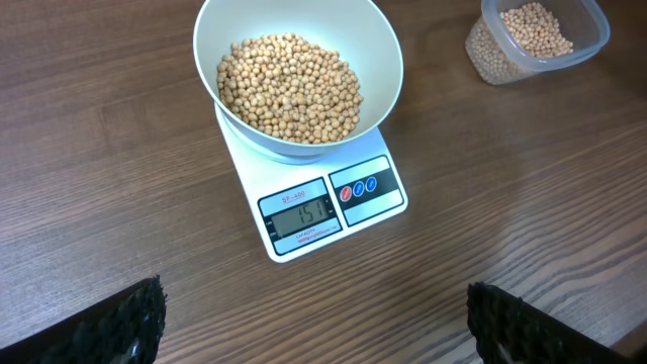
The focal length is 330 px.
Question: how much to move the arm left or right and up or down so it lines up with the white bowl at pixel 345,25
Answer: right 2.0 cm and up 6.9 cm

Question: How far across, left or right, is the scale at pixel 317,198 from the jaws?
Answer: left 0.6 cm

Question: Compute the distance from the fingertips to the display at pixel 301,216.
Answer: approx. 21.6 cm

Question: Along the tool's pointing axis, how far past the tip is the scale at pixel 317,198?
Answer: approx. 20.6 cm

Question: How far away along the pointing direction is the white bowl at pixel 345,25 from the gripper fingertips?
Answer: approx. 27.6 cm

